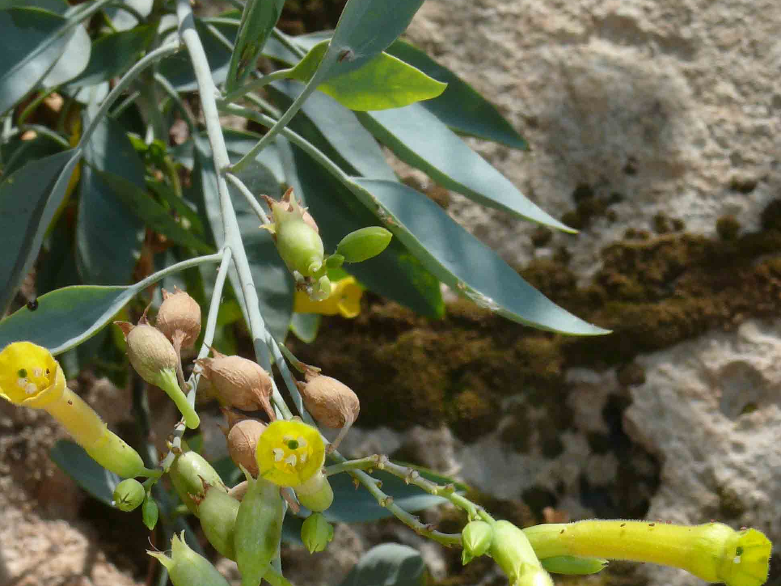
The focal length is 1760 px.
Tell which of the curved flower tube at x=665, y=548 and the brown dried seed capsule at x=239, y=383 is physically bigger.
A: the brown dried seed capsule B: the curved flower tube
B
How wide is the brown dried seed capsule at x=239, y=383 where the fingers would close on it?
0.007 m
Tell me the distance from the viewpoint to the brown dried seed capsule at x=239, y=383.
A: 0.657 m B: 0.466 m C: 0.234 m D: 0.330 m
C
